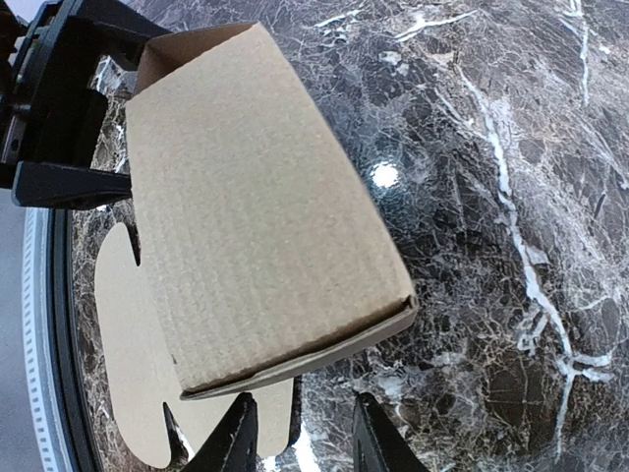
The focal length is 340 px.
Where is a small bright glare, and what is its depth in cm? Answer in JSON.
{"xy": [385, 176], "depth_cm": 18.1}
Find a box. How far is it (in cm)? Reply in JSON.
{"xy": [273, 269], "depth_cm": 7.5}
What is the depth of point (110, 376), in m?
0.218
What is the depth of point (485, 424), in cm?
12.7
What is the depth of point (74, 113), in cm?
14.8
